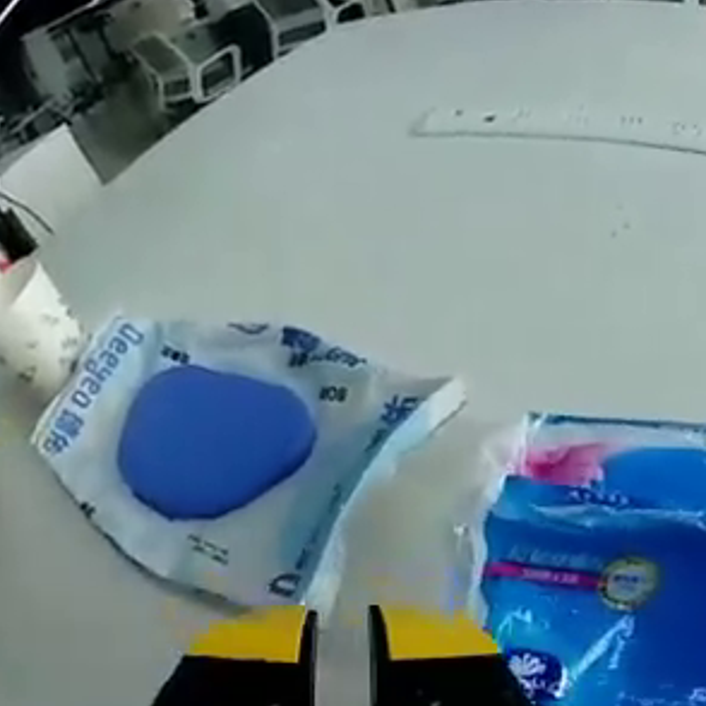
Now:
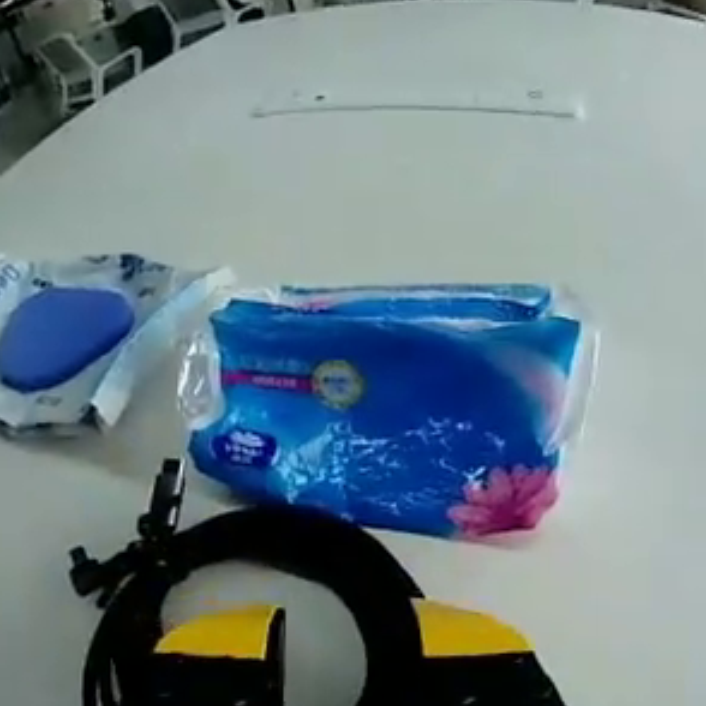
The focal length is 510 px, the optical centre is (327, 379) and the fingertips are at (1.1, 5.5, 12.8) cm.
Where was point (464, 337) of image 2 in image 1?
out of view
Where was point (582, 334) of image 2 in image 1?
out of view
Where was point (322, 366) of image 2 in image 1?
[616, 564]
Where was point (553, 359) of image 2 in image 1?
out of view
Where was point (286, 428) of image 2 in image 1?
[566, 637]
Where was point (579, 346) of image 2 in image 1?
out of view
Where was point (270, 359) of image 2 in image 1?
[551, 552]
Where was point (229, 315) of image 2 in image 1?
[511, 505]
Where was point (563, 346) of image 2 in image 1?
out of view
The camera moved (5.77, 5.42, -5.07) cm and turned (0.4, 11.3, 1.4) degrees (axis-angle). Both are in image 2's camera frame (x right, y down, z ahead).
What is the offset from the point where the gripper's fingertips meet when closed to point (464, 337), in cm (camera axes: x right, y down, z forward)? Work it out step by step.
In image 1: out of view, so can't triangulate
Depth by eye: about 16.3 cm
Right of the camera = (x - centre x) * depth / focal length = (464 - 327) * 16.3 / 510 = 4.4 cm
Down from the camera = (y - centre y) * depth / focal length = (337 - 379) * 16.3 / 510 = -1.3 cm
Offset = (right, down, depth) - fingertips = (4.4, -1.3, 16.3) - (1.1, 5.5, 12.8) = (3.3, -6.8, 3.5) cm
Is that point where the fingertips would close? no
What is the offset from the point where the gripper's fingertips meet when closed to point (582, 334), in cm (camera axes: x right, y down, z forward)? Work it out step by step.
In image 1: out of view, so can't triangulate
Depth by eye: about 14.3 cm
Right of the camera: about 7.9 cm
Down from the camera: about -1.4 cm
Offset = (right, down, depth) - fingertips = (7.9, -1.4, 14.3) - (1.1, 5.5, 12.8) = (6.8, -6.9, 1.5) cm
Is that point where the fingertips would close? no
